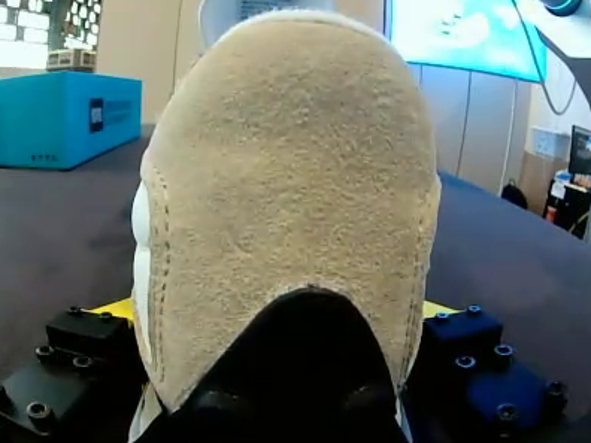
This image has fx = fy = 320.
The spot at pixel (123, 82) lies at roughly 513 mm from the camera.
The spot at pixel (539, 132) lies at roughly 2199 mm from the camera.
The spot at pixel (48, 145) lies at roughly 333 mm from the camera.
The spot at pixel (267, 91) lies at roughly 50 mm from the camera.
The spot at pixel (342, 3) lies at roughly 1806 mm from the camera.
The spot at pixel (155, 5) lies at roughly 1910 mm from the camera.
